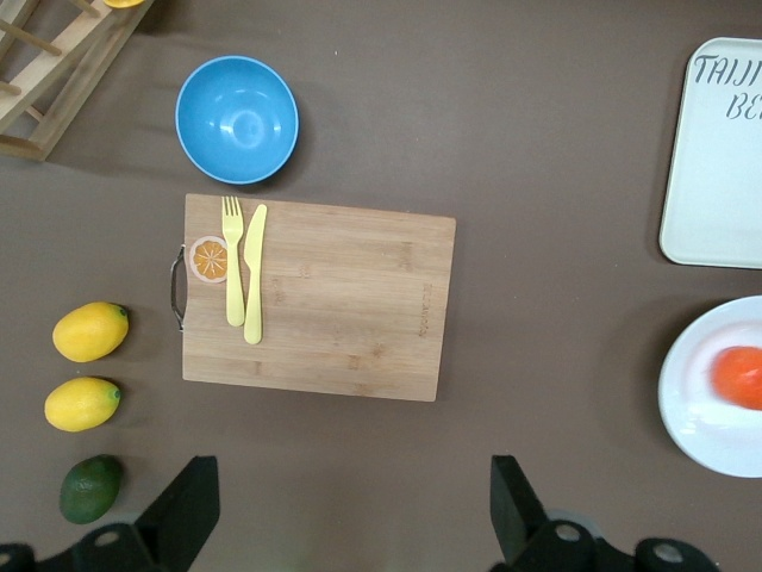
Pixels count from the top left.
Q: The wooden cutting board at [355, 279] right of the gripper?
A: No.
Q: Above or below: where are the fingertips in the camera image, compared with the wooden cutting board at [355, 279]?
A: Below.
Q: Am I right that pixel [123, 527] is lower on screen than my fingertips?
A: Yes.
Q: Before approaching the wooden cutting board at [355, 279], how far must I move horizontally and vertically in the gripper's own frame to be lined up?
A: Left by 27mm and up by 41mm.
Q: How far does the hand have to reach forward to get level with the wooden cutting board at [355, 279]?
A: 413mm.
